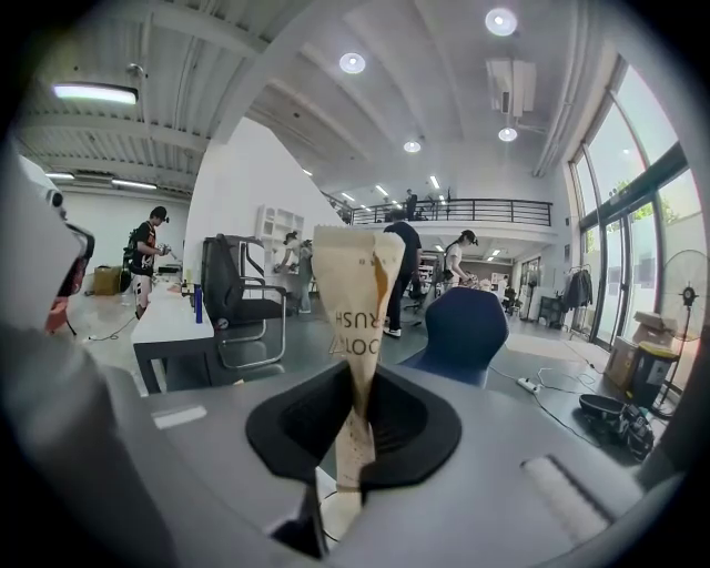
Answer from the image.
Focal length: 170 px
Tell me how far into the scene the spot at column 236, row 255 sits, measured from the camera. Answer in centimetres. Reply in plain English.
The spot at column 236, row 255 sits about 165 cm away.
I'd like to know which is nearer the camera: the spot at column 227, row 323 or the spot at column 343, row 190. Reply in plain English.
Going with the spot at column 227, row 323.
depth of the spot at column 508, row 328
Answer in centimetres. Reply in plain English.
It's about 63 cm away.
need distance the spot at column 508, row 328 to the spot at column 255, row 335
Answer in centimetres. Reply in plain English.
Close to 213 cm.
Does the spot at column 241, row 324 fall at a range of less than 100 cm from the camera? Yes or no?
No
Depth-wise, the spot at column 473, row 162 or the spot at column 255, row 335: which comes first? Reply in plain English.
The spot at column 255, row 335, by the look of it.
